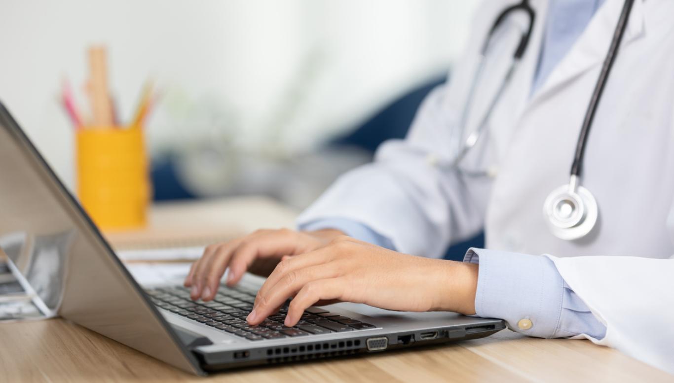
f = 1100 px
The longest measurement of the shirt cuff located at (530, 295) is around 0.113 m.
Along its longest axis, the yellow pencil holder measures 0.116 m.
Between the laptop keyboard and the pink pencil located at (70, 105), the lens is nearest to the laptop keyboard.
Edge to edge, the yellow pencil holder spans 0.078 m.
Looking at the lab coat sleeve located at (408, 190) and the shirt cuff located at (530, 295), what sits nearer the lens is the shirt cuff.
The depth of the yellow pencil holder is 1.238 m.
